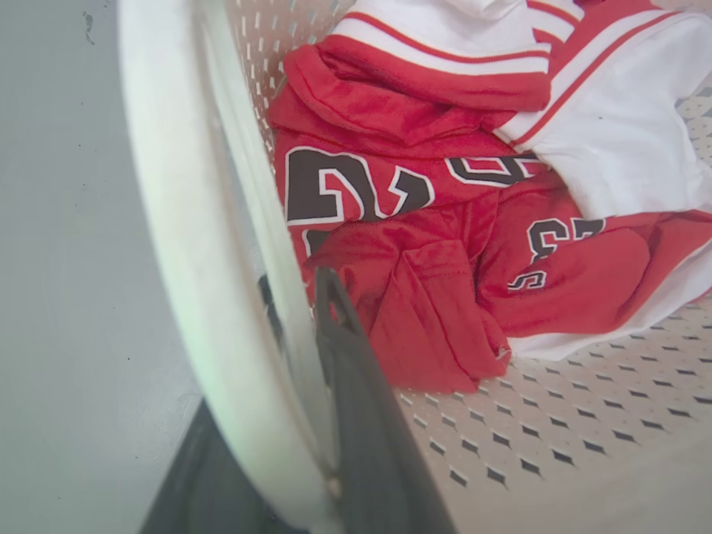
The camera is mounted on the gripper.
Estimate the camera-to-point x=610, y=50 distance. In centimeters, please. Close to 23.0 cm.
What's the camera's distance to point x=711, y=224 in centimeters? 24.3 cm from the camera.
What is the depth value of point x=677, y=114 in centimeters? Its depth is about 24.4 cm.
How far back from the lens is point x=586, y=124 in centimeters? Roughly 23.5 cm.
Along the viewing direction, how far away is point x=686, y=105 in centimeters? Roughly 25.1 cm from the viewpoint.
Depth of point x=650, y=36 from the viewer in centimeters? 23.0 cm.
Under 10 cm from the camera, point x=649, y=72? nope
